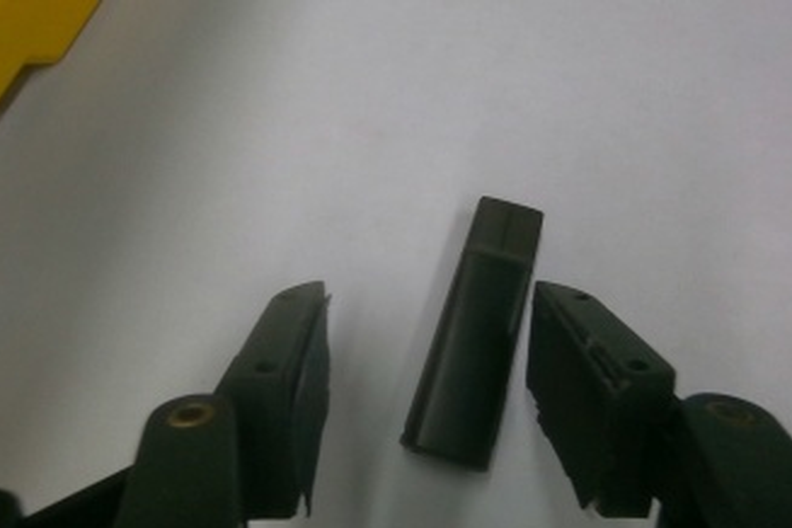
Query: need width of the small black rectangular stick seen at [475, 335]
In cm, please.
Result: 1.7 cm, roughly.
